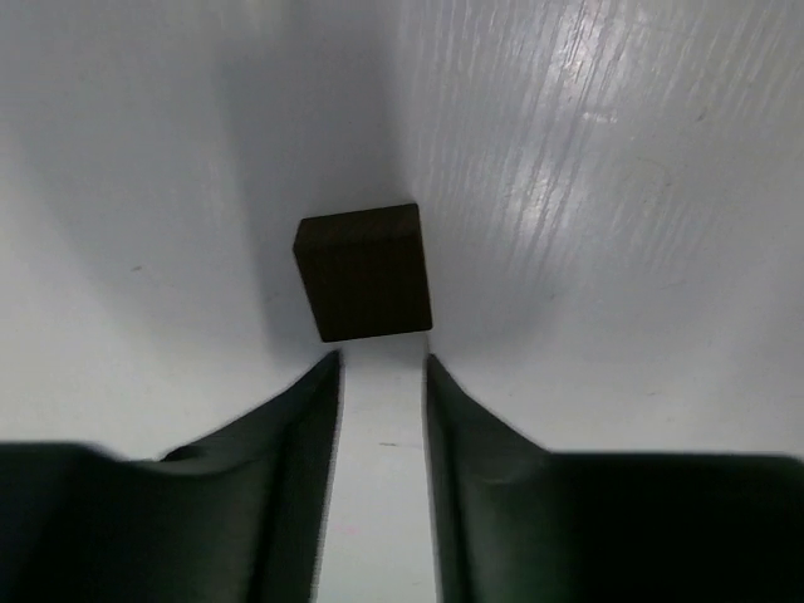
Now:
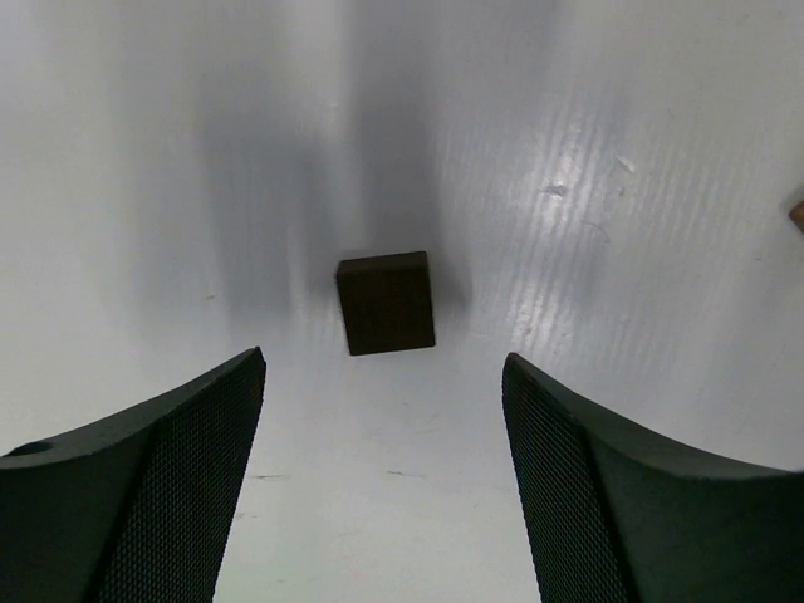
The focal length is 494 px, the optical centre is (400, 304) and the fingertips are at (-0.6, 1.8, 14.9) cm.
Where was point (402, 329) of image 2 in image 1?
[388, 312]
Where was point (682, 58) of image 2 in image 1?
out of view
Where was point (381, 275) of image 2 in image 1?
[355, 247]
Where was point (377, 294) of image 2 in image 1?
[352, 269]
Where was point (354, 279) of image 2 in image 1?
[319, 253]
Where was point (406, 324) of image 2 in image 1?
[392, 305]
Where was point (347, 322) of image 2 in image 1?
[314, 306]
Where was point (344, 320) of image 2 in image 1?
[311, 305]
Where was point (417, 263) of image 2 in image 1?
[405, 229]
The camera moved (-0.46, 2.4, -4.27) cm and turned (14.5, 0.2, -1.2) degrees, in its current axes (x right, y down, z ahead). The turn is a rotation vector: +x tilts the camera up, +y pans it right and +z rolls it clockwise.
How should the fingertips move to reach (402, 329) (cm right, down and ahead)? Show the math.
Same point in image 1: (388, 312)
Lens distortion: small
Corrected for the turn = (388, 312) rotated by (-14.5, -0.2, 1.2) degrees = (384, 440)
Shift in y = 440 - 329 = 111 px
Pixels from centre = 440 - 304 = 136 px
Depth = (focal length * move down - pixels from centre * move ahead) / shift = (494 * 2.4 - 136 * (-4.27)) / 111 = (1185.6 - (-580.72)) / 111 = 1766.32 / 111 = 15.9 cm
Right of the camera = (x - centre x) * depth / focal length = (402 - 400) * 15.9 / 494 = 0.1 cm
Down from the camera = (y - centre y) * depth / focal length = (329 - 304) * 15.9 / 494 = 0.8 cm
Offset = (right, down, depth) - fingertips = (0.1, 0.8, 15.9) - (-0.6, 1.8, 14.9) = (0.7, -1.0, 1.0) cm
Would closing now pinch that exact spot? maybe
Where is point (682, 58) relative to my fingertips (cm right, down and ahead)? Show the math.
Same point in image 1: out of view, so can't triangulate
Estimated depth ~ 14.1 cm
Right of the camera ~ 8.2 cm
Down from the camera ~ -7.1 cm
Offset = (right, down, depth) - fingertips = (8.2, -7.1, 14.1) - (-0.6, 1.8, 14.9) = (8.8, -8.9, -0.8) cm
Would closing now pinch that exact spot? no
